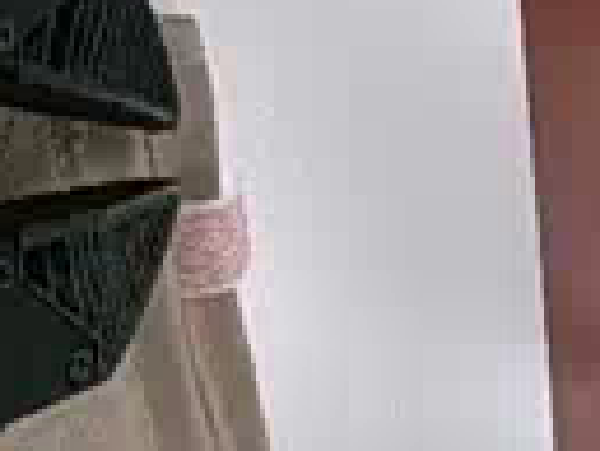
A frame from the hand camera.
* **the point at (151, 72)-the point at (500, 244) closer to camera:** The point at (151, 72).
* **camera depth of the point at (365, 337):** 34 cm.
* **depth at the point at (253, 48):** 27 cm.
